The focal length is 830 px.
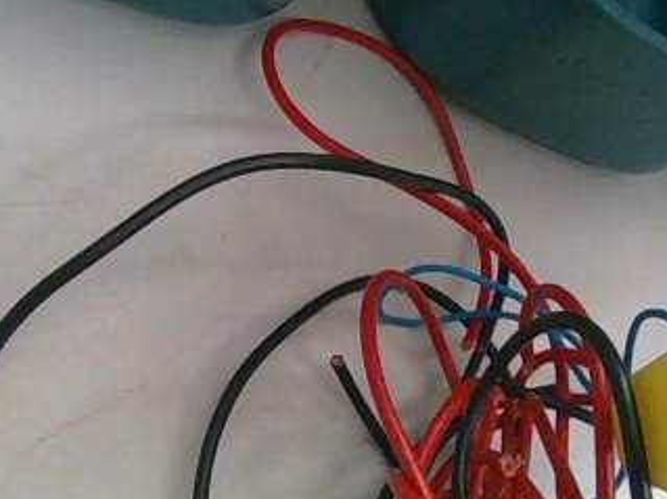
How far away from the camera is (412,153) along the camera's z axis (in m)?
0.237

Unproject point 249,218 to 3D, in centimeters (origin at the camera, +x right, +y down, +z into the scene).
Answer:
(-2.0, -0.7, 19.7)

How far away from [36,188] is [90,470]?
58 mm

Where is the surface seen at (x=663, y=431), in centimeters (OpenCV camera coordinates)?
(5.0, 2.8, 12.5)

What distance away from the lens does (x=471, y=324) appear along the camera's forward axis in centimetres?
22.3

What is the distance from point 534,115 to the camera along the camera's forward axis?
24.8 centimetres

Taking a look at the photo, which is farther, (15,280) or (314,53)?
(314,53)

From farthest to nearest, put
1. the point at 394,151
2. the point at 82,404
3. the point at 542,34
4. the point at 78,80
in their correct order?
the point at 394,151
the point at 542,34
the point at 78,80
the point at 82,404

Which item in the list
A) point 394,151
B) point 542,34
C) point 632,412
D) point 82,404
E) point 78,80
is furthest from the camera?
point 394,151

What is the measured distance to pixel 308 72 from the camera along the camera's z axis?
0.223m

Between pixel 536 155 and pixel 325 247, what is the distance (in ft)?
0.325

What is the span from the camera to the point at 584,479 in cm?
23.5

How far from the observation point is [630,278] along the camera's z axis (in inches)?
11.09

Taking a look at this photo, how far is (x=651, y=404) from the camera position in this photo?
128mm

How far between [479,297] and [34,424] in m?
0.127

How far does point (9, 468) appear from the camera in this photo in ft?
0.482

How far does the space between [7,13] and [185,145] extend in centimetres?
4.7

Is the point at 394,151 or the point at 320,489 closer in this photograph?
the point at 320,489

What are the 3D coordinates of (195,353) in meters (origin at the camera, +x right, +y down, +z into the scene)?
(-0.030, 0.023, 0.177)

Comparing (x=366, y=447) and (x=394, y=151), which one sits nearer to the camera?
(x=366, y=447)

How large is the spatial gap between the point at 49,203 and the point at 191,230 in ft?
0.106

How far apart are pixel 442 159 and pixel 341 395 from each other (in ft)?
0.273

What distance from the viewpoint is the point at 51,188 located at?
0.170 metres
